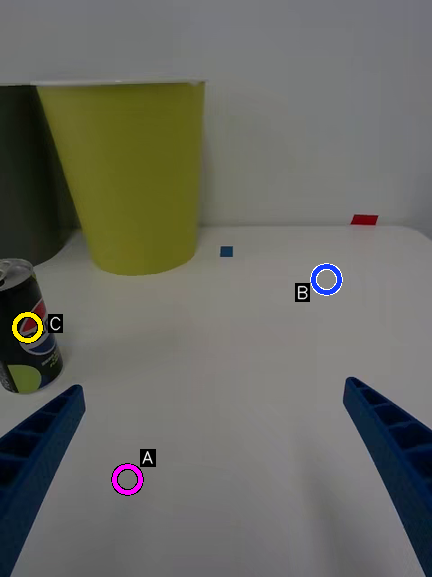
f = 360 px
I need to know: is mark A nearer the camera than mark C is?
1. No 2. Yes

2

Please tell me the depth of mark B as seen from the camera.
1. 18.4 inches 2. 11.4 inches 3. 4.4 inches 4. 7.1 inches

1

